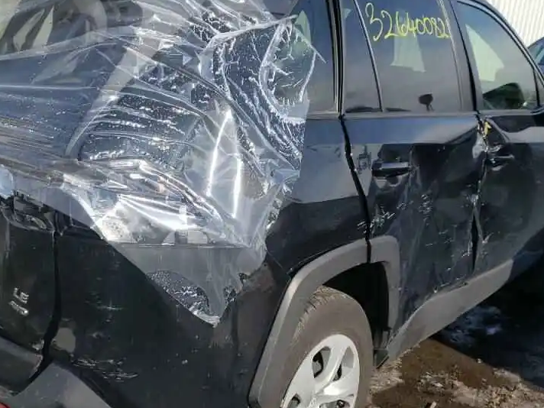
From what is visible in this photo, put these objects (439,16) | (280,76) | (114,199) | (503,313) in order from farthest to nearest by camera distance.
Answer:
1. (503,313)
2. (439,16)
3. (280,76)
4. (114,199)

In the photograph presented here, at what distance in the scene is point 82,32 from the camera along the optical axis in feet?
6.50

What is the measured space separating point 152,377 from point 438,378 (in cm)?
241

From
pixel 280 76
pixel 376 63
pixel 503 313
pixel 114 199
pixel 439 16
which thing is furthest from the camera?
pixel 503 313

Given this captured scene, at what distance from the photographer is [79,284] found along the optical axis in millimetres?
1733

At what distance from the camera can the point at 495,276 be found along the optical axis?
12.6 ft

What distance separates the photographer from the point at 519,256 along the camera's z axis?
162 inches

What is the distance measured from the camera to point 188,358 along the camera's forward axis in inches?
75.2

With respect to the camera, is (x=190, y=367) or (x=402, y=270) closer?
(x=190, y=367)

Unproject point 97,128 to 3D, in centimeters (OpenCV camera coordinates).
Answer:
(-42, -18, 177)

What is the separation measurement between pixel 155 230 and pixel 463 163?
5.89 feet

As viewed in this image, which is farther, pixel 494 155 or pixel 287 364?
pixel 494 155

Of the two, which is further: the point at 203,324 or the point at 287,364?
the point at 287,364

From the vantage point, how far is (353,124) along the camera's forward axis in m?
2.53

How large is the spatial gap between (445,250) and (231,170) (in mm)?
1532

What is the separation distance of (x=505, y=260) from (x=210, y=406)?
2.34 meters

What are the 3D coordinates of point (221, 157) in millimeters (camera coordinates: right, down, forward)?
(-133, -122, 1951)

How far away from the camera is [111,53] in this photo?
1.91 m

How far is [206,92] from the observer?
1.97m

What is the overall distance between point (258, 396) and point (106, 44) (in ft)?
3.45

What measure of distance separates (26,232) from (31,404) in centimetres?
42

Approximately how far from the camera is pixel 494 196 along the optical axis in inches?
140

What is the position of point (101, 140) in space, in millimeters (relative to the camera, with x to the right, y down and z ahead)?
(-405, -150, 1751)
